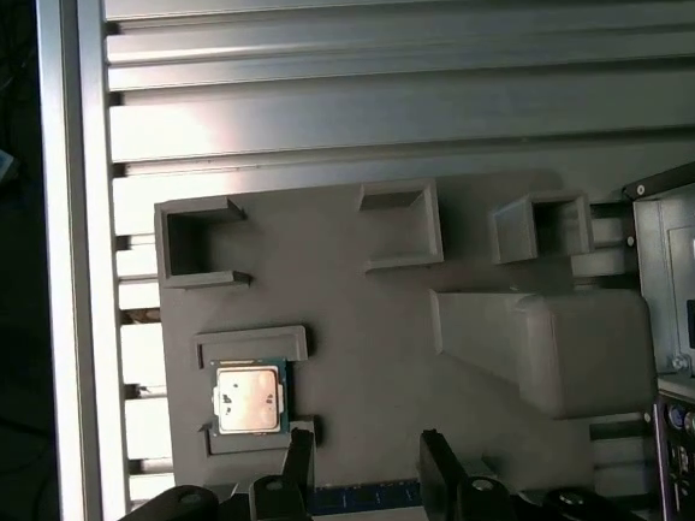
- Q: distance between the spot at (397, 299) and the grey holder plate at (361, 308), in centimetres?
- 2.0 cm
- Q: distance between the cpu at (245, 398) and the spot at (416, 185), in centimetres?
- 13.1 cm
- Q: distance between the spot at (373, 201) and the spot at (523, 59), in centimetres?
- 12.5 cm
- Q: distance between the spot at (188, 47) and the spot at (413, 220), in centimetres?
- 15.6 cm
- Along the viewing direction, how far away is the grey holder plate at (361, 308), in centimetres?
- 24.8 cm
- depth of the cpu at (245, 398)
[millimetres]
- 231 mm
